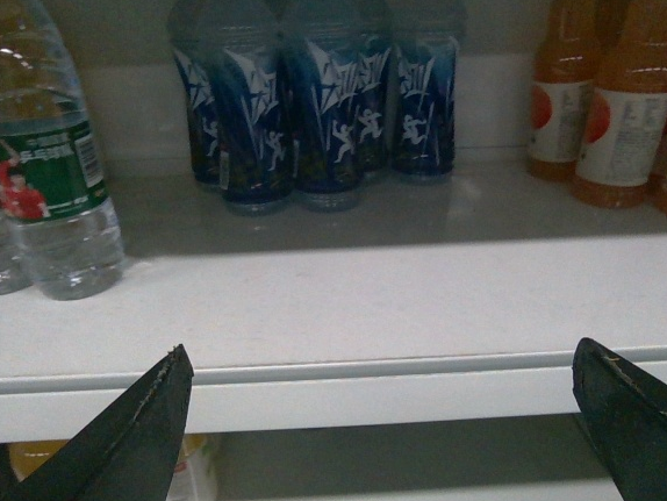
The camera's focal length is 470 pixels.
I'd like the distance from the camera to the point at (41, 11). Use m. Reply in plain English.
The camera sees the point at (41, 11) at a depth of 0.263m.
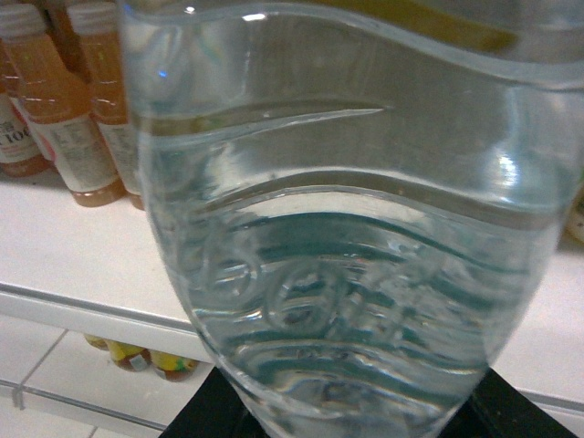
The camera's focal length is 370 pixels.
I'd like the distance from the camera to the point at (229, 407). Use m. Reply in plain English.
The camera sees the point at (229, 407) at a depth of 0.066m.
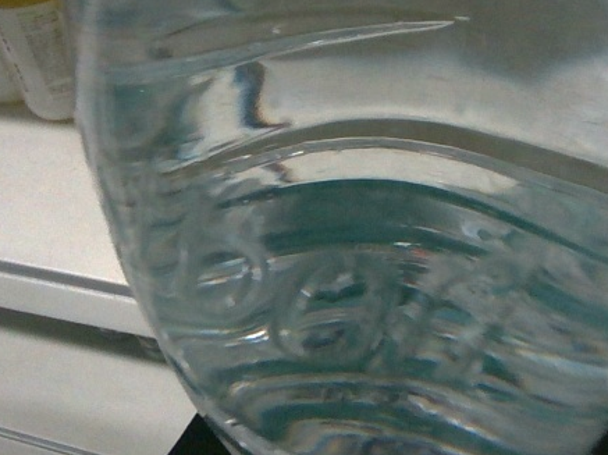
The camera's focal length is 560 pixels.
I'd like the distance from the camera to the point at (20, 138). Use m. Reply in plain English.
The camera sees the point at (20, 138) at a depth of 0.456m.
